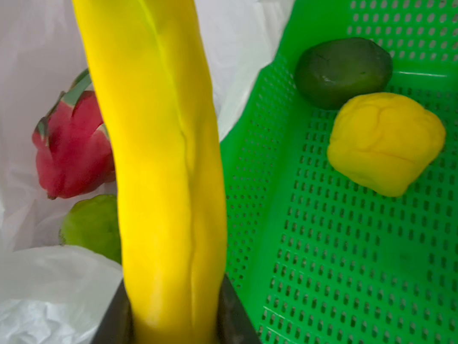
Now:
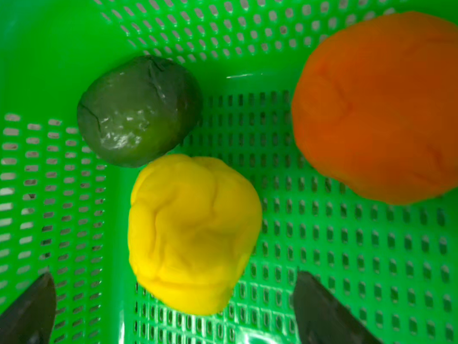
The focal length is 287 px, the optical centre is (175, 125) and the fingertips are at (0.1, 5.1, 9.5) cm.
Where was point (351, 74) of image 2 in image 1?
out of view
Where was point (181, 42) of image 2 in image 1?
[385, 37]
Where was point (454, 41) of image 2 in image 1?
out of view
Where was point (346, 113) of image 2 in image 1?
out of view
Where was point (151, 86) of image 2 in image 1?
[371, 51]
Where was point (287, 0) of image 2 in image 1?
out of view
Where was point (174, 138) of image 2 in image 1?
[374, 89]
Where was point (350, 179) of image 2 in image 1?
out of view
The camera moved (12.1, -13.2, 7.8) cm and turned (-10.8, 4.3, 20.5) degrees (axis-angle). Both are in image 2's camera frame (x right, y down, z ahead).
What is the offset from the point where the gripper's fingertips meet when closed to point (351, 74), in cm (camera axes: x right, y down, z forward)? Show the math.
In image 1: out of view, so can't triangulate
Depth ≈ 10.8 cm
Right of the camera = (x - centre x) * depth / focal length = (351 - 175) * 10.8 / 287 = 6.6 cm
Down from the camera = (y - centre y) * depth / focal length = (74 - 125) * 10.8 / 287 = -1.9 cm
From the fingertips = (right, down, depth) - fingertips = (6.6, -1.9, 10.8) - (0.1, 5.1, 9.5) = (6.5, -7.0, 1.3) cm
Would closing now pinch that exact spot? no
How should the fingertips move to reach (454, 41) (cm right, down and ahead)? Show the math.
In image 1: out of view, so can't triangulate
Depth ≈ 9.8 cm
Right of the camera ≈ 9.6 cm
Down from the camera ≈ -2.7 cm
From the fingertips = (right, down, depth) - fingertips = (9.6, -2.7, 9.8) - (0.1, 5.1, 9.5) = (9.5, -7.8, 0.3) cm
Would closing now pinch that exact spot? no
